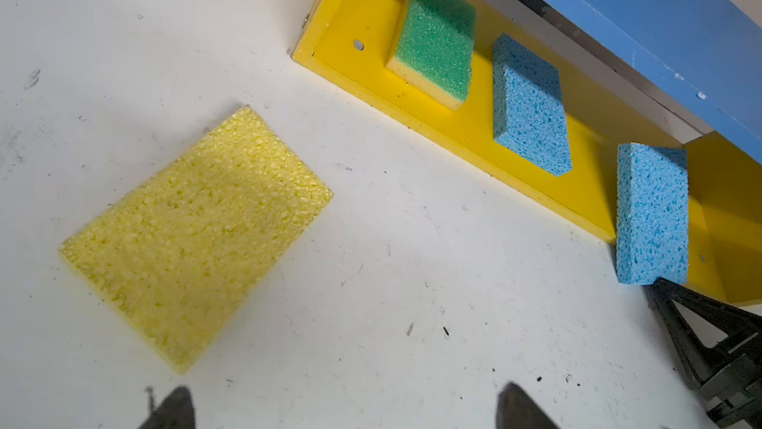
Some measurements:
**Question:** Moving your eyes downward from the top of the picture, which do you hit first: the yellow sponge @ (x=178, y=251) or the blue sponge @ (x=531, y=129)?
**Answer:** the blue sponge

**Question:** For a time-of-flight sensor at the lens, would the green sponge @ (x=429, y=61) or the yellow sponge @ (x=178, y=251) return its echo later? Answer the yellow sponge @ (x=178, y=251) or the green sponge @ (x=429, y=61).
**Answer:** the green sponge

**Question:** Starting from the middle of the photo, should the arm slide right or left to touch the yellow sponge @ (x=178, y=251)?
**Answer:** left

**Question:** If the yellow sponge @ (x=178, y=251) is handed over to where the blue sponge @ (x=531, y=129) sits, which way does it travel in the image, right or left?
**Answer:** right

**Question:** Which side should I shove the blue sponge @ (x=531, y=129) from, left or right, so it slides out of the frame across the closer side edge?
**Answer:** left

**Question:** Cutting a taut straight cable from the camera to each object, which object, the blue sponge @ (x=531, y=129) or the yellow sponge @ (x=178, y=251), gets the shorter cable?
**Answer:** the yellow sponge

